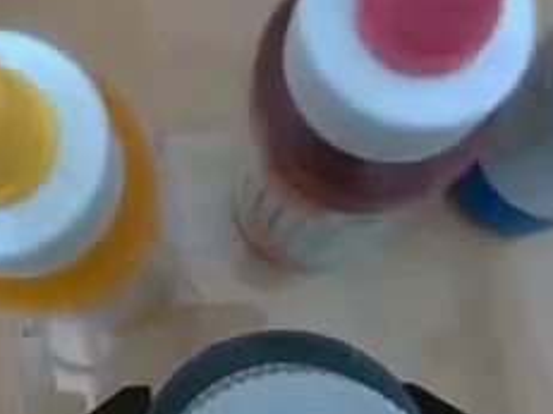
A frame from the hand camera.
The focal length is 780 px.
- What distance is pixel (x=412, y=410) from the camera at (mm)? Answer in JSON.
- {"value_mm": 82}
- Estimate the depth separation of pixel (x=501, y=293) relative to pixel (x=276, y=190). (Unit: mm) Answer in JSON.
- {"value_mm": 65}
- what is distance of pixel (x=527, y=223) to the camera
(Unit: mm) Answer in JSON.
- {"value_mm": 180}
